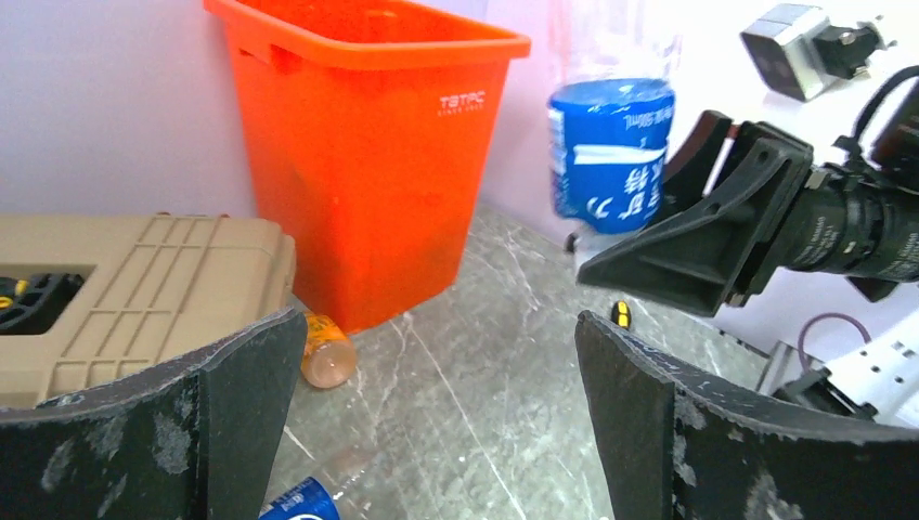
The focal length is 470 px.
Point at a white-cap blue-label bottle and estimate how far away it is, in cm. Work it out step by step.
Pixel: (610, 114)
Edges: (611, 79), (611, 233)
Size in pixels = 233 - 79 = 154 px
Real size: about 7.6 cm
Distance = focal length * real size / size in pixels = 470 * 7.6 / 154 = 23.2 cm
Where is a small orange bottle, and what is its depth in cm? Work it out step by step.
Pixel: (329, 354)
Edges: (327, 388), (332, 320)
Size in pixels = sqrt((332 - 327)^2 + (388 - 320)^2) = 68 px
Real size: about 7.9 cm
Distance = focal length * real size / size in pixels = 470 * 7.9 / 68 = 54.6 cm
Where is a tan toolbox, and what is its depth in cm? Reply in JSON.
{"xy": [190, 275], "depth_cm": 37.3}
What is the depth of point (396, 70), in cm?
44.7
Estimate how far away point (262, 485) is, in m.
0.118
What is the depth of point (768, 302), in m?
0.755
